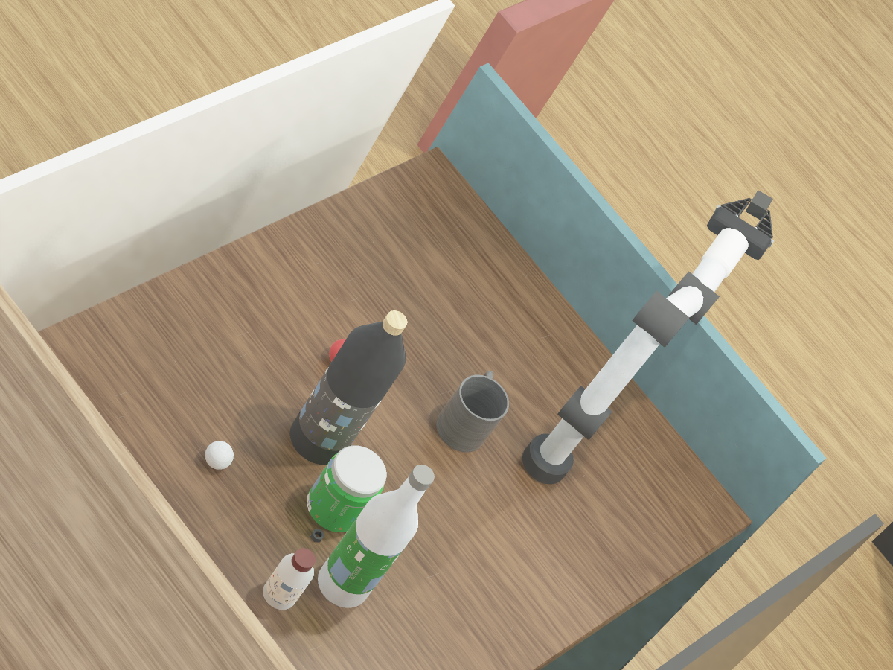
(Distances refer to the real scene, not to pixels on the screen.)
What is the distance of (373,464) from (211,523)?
0.24 m

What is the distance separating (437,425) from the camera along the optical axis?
363.7cm

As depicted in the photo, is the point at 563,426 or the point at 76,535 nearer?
the point at 76,535

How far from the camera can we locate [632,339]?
3449 mm

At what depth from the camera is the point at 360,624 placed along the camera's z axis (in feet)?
11.14

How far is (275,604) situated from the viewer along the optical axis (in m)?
3.35

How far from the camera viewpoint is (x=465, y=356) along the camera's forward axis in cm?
374.1

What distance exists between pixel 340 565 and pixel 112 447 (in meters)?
0.51

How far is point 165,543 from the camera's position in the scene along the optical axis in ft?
9.61

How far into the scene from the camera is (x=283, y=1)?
5347mm

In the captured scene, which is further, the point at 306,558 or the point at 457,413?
the point at 457,413

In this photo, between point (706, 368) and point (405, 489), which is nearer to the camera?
point (405, 489)

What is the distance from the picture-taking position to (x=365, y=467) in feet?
11.18

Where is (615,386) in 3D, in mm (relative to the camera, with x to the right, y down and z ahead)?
(241, 74, 3499)

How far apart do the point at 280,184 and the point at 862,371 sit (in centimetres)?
188.5

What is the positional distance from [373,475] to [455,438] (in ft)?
0.79

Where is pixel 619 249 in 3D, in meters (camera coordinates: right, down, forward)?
(0.265, -0.132, 3.759)
